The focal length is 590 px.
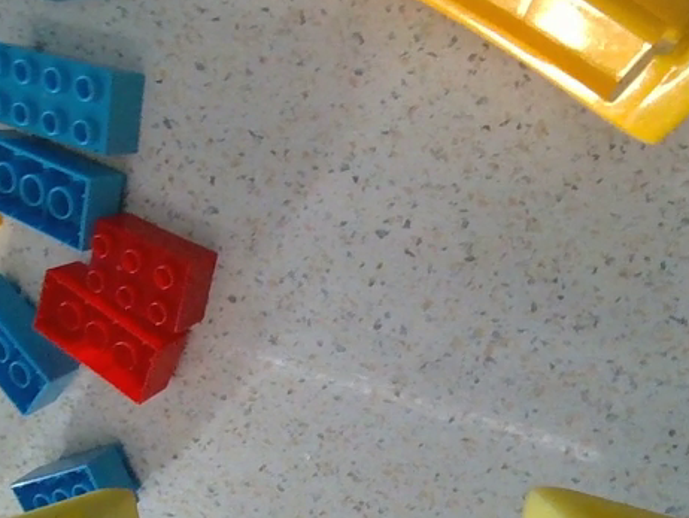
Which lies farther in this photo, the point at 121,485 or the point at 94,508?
the point at 121,485

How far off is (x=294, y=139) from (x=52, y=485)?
0.215 meters

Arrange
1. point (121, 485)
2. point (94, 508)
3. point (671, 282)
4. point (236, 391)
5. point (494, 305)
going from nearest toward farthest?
point (94, 508) < point (671, 282) < point (494, 305) < point (236, 391) < point (121, 485)

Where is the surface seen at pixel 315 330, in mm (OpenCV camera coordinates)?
(-12, 28, 227)

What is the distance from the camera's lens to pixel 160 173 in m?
0.239

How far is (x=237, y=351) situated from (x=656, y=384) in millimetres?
155

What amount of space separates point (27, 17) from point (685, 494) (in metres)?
0.310

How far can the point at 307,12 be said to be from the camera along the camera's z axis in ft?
0.666

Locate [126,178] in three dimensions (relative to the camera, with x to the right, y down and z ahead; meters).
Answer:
(-0.093, -0.034, 0.246)

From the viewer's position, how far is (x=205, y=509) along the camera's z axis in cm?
27.1

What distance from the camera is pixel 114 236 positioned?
0.230 meters

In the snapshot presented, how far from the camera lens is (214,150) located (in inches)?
8.96

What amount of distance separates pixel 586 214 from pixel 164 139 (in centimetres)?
15.9

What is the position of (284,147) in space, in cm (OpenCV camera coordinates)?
(-2.2, -4.1, 21.6)

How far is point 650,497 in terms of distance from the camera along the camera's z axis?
0.193 metres

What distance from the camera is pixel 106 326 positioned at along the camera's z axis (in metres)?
0.240

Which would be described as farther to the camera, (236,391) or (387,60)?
(236,391)

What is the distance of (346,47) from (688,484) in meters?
0.182

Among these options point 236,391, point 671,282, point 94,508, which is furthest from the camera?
point 236,391

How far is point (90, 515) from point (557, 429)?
0.167 metres

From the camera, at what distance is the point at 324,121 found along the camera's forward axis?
20.9 cm

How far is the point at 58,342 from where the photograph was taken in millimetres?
250
